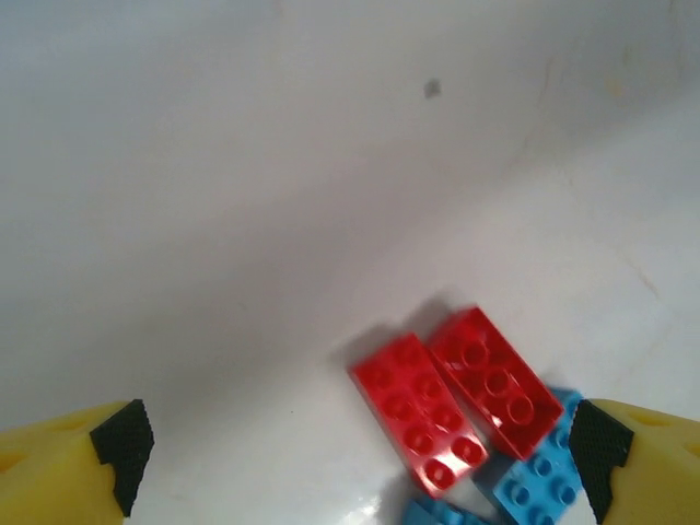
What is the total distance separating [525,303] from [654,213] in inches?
4.32

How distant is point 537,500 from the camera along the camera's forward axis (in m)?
0.186

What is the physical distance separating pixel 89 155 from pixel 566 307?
24.7 centimetres

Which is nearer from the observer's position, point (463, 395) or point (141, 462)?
point (141, 462)

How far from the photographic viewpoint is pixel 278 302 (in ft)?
0.645

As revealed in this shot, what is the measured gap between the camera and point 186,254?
19.2cm

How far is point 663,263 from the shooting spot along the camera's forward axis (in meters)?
0.251

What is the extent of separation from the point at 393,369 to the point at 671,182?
8.69 inches

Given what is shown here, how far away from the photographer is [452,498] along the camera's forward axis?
197 millimetres

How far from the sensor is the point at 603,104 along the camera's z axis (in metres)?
0.265

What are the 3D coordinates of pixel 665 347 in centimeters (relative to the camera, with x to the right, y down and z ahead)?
(17.8, 4.8, 24.0)

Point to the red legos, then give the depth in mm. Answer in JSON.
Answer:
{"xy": [441, 417], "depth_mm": 183}

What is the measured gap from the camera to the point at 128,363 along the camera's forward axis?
17.8 centimetres

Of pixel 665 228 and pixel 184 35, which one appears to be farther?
pixel 665 228

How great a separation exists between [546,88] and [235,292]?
217mm

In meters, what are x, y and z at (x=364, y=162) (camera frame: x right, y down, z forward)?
(0.007, -0.051, 0.220)

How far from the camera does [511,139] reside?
244 millimetres

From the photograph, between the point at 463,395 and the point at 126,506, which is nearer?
the point at 126,506
